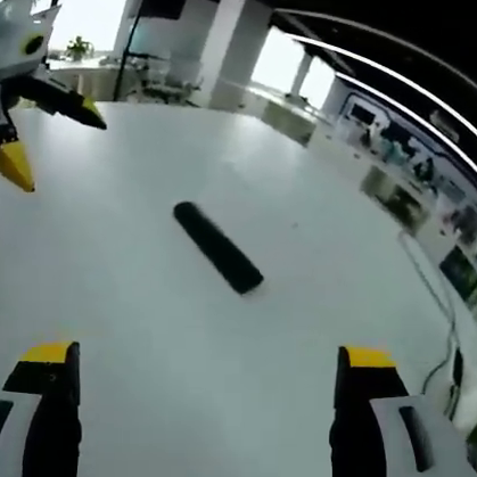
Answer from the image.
Q: gripper aperture needed for the remote control?
1) 37mm
2) 13mm
3) 62mm
4) 22mm
A: 1
Q: what depth is the remote control at
1) 292mm
2) 541mm
3) 158mm
4) 85mm
A: 1
